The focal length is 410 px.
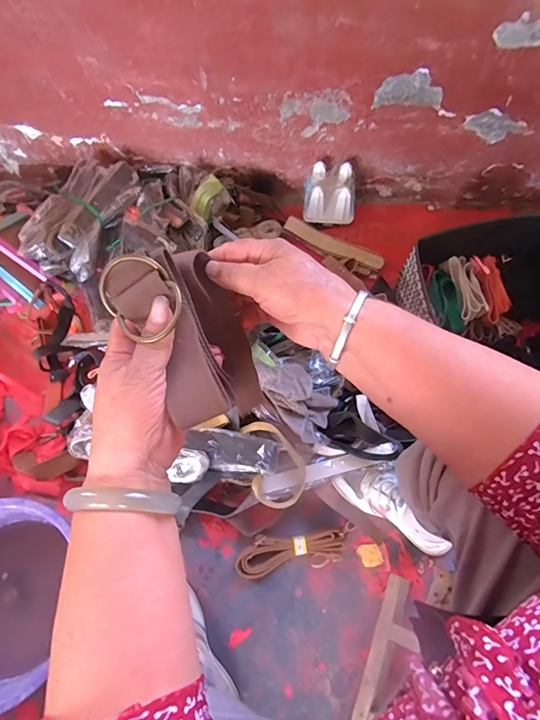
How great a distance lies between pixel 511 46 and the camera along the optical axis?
75.4 cm

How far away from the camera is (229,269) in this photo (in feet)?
1.04

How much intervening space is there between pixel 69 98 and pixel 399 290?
85.1cm

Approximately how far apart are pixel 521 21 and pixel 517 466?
843mm

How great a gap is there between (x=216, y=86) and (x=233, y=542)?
36.05 inches

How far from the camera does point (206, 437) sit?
2.358 feet

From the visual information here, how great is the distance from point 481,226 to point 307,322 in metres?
0.76

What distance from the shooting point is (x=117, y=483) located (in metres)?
0.26

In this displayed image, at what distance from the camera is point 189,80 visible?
2.795 feet

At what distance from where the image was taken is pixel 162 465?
0.957 feet

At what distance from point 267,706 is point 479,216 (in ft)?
3.92

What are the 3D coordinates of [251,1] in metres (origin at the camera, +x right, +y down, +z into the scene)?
(-0.031, -0.615, 0.704)

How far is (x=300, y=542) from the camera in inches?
28.61

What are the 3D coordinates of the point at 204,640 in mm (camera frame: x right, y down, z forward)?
(-106, 453, 663)

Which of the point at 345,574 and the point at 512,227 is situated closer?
the point at 345,574

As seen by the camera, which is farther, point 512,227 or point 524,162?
point 524,162

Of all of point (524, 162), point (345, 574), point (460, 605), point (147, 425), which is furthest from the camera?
point (524, 162)

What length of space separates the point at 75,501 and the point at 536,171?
3.876 ft

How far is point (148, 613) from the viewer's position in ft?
0.79

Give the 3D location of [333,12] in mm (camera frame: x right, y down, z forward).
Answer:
(113, -616, 727)

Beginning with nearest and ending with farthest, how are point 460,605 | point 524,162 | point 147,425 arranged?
point 147,425 < point 460,605 < point 524,162

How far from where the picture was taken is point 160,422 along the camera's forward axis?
276mm
